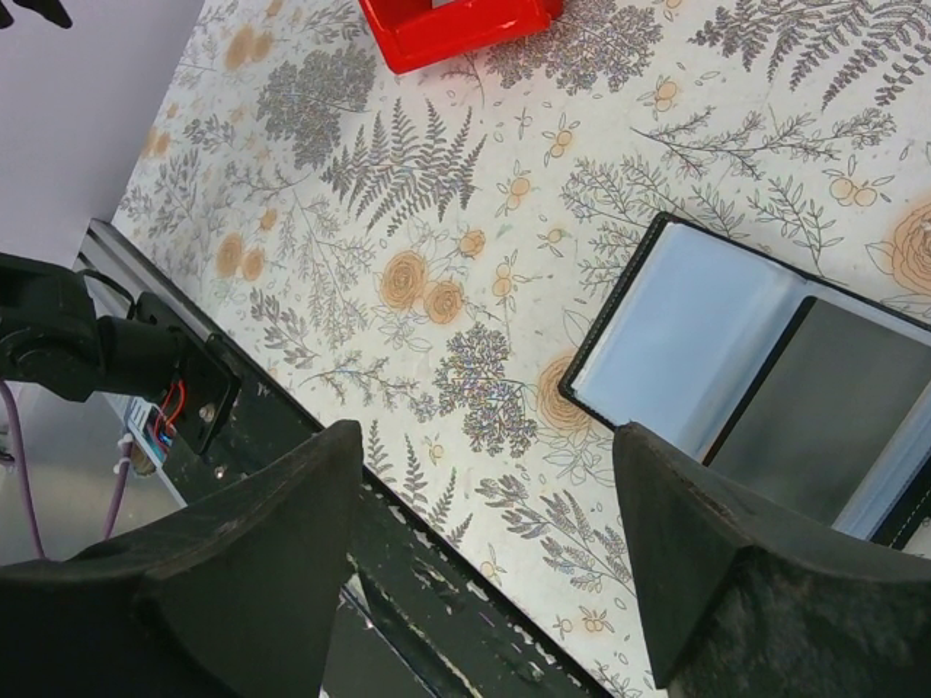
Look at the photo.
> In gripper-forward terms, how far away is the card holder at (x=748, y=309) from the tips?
10.6 centimeters more.
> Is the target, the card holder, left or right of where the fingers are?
Pretty sure it's right.
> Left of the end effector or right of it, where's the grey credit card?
Looks like right.
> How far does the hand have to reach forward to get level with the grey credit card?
That'd be 6.8 centimeters.
